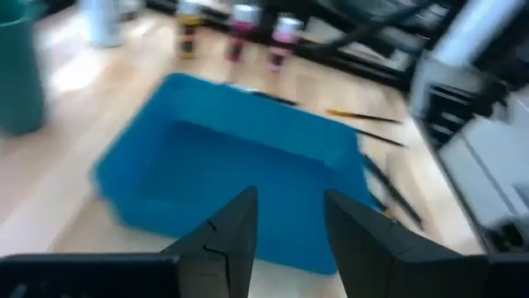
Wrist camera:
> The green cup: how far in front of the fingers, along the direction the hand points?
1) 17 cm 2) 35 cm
1) 17 cm
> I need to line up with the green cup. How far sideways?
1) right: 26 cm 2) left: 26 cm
2) left: 26 cm
